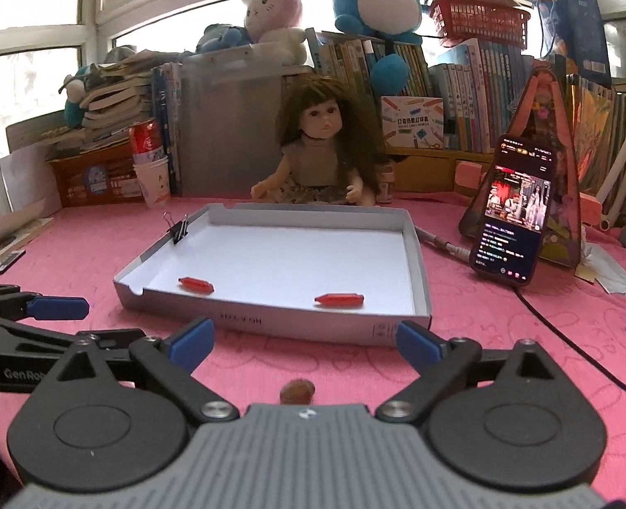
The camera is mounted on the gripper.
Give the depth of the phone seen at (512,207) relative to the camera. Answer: 11.3 in
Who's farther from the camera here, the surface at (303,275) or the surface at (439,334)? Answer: The surface at (303,275)
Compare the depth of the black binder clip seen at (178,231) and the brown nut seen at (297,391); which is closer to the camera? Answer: The brown nut
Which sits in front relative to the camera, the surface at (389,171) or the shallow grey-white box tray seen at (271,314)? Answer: The shallow grey-white box tray seen at (271,314)
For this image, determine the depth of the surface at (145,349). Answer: 3.1 in
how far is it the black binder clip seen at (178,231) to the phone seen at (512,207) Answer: 16.0 in
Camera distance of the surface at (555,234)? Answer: 12.0 in
